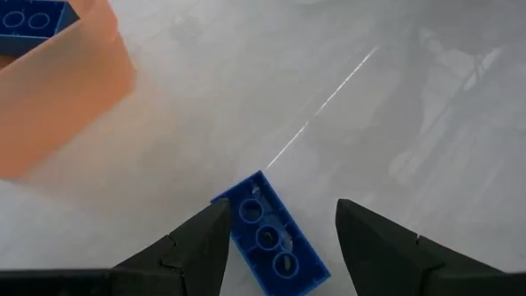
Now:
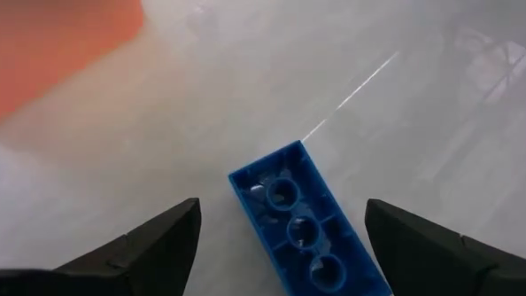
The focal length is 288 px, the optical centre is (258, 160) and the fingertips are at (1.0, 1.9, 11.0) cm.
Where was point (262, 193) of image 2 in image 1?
[236, 211]
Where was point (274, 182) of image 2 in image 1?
[244, 202]
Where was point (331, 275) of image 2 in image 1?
[288, 266]
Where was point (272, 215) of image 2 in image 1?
[245, 227]
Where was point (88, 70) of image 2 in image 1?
[95, 120]
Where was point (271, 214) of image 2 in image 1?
[245, 225]
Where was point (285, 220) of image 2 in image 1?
[254, 230]
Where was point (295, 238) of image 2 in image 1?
[261, 243]
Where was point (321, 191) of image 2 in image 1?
[279, 206]
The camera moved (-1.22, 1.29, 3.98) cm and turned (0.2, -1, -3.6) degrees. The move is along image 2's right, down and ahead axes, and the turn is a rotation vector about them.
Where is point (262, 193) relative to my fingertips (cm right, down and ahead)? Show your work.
Match in image 1: (236, 211)
Lens distortion: small
Without the rotation = (236, 211) rotated by (-0.2, 1, 3.6) degrees = (238, 211)
Disparity in x = 238 - 262 = -24 px
Pixels from centre = 238 - 258 = -20 px
Depth = (focal length * move right - pixels from centre * move ahead) / disparity = (288 * (-1.22) - (-20) * 3.98) / (-24) = (-351.36 - (-79.6)) / (-24) = -271.76 / (-24) = 11.3 cm
Right of the camera = (x - centre x) * depth / focal length = (262 - 258) * 11.3 / 288 = 0.2 cm
Down from the camera = (y - centre y) * depth / focal length = (193 - 160) * 11.3 / 288 = 1.3 cm
Offset = (right, down, depth) - fingertips = (0.2, 1.3, 11.3) - (1.0, 1.9, 11.0) = (-0.8, -0.6, 0.3) cm
Between the fingers? maybe
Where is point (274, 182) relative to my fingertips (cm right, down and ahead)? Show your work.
Match in image 1: (244, 202)
Lens distortion: small
Without the rotation = (244, 202) rotated by (-0.2, 1, 3.6) degrees = (246, 202)
Disparity in x = 246 - 274 = -28 px
Pixels from centre = 246 - 258 = -12 px
Depth = (focal length * move right - pixels from centre * move ahead) / disparity = (288 * (-1.22) - (-12) * 3.98) / (-28) = (-351.36 - (-47.76)) / (-28) = -303.6 / (-28) = 10.8 cm
Right of the camera = (x - centre x) * depth / focal length = (274 - 258) * 10.8 / 288 = 0.6 cm
Down from the camera = (y - centre y) * depth / focal length = (182 - 160) * 10.8 / 288 = 0.8 cm
Offset = (right, down, depth) - fingertips = (0.6, 0.8, 10.8) - (1.0, 1.9, 11.0) = (-0.4, -1.1, -0.2) cm
Between the fingers? maybe
